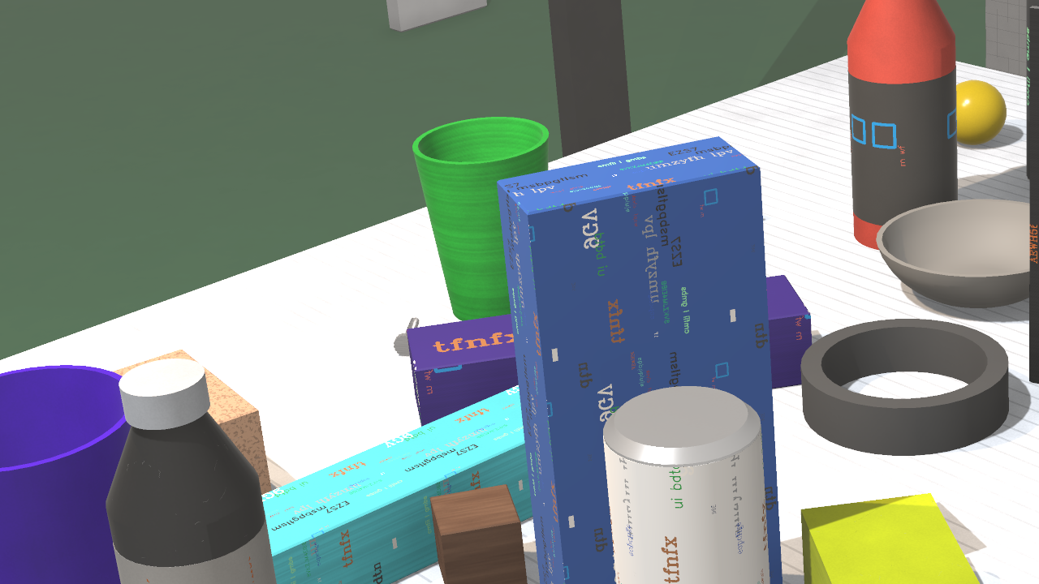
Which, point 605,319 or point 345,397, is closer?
point 605,319

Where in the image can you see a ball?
(979, 112)

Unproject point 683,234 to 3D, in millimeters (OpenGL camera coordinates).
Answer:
(59, 21, -752)

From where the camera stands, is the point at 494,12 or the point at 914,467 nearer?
the point at 914,467

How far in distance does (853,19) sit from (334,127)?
37.34 inches

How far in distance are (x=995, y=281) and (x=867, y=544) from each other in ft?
0.894

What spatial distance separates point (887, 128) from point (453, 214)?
0.785 feet

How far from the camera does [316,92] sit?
11.720ft

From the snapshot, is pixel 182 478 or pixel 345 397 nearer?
pixel 182 478

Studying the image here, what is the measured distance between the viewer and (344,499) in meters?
0.872

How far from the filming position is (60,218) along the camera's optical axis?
3121mm

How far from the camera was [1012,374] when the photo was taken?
1.000 meters

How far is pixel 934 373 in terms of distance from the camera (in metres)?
1.009

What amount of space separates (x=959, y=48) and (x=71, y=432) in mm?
2790

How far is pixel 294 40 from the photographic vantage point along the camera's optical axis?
152.47 inches

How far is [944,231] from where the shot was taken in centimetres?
112.4

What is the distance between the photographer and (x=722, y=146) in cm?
77.4

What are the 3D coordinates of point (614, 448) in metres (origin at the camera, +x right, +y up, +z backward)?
(0.032, -0.052, -0.693)

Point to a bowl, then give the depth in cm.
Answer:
(961, 251), 112.0 cm
